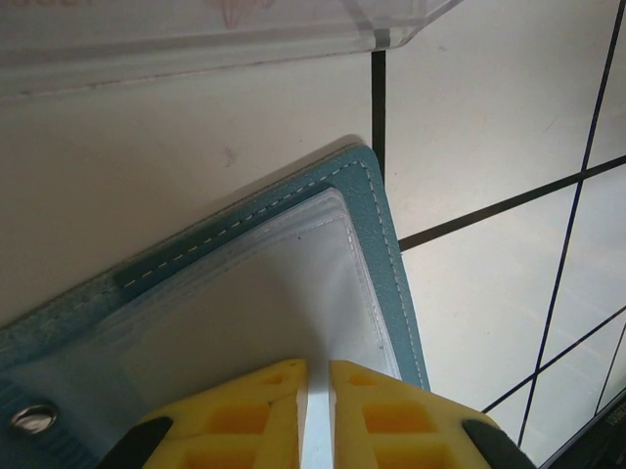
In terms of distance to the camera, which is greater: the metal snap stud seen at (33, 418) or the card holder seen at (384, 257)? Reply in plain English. Comparing the metal snap stud seen at (33, 418) with the card holder seen at (384, 257), the object at greater depth is the card holder.
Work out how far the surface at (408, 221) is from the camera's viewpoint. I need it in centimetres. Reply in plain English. In this image, the depth of the surface at (408, 221) is roughly 10.3 centimeters.
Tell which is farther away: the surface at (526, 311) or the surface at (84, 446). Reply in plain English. Between the surface at (526, 311) and the surface at (84, 446), the greater distance from the camera belongs to the surface at (526, 311).
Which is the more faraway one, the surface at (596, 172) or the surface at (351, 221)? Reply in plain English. Of the surface at (596, 172) and the surface at (351, 221), the one farther from the camera is the surface at (596, 172).
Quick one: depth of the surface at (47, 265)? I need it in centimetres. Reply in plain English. The surface at (47, 265) sits 6.2 centimeters from the camera.
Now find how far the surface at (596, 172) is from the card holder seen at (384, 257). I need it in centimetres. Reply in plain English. A string stretched from the card holder seen at (384, 257) to the surface at (596, 172) would measure 11.0 centimeters.
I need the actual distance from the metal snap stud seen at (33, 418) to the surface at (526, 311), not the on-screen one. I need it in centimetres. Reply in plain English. Straight-line distance, the metal snap stud seen at (33, 418) to the surface at (526, 311): 16.5 centimeters.
